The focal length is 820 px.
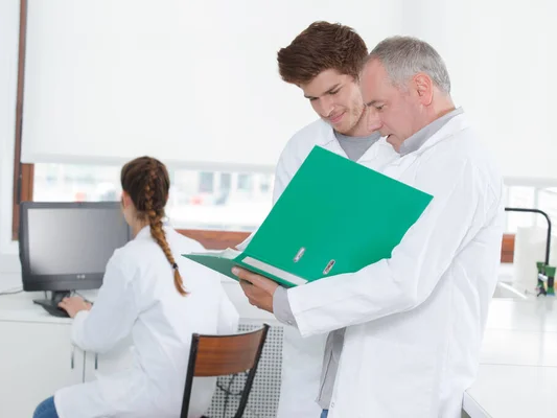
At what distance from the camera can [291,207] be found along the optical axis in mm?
1366

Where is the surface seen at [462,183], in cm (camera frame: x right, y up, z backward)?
(30, 4, -135)

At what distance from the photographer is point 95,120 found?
3.50 metres

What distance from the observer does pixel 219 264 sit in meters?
1.57

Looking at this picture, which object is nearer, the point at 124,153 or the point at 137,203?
the point at 137,203

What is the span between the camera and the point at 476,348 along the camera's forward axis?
1467 mm

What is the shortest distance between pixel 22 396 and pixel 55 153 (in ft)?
3.68

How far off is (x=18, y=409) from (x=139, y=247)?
0.84 m

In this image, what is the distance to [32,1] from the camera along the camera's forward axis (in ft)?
11.4

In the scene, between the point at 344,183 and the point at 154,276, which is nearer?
the point at 344,183

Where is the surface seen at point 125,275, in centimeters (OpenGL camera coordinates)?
(-46, -20, -245)

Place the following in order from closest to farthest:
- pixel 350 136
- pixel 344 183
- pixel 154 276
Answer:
pixel 344 183 < pixel 350 136 < pixel 154 276

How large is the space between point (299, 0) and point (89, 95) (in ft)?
3.23

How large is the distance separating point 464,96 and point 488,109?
119 millimetres

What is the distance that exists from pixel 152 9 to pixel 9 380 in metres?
1.63

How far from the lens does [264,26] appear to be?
350cm

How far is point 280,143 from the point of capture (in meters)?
3.53

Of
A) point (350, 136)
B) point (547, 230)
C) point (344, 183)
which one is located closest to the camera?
point (344, 183)

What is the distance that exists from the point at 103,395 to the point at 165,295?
352 mm

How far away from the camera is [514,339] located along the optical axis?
2093mm

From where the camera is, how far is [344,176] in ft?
4.36

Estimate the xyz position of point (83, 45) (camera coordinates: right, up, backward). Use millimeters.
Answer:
(-831, 696, -3479)

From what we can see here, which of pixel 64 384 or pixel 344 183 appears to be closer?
pixel 344 183
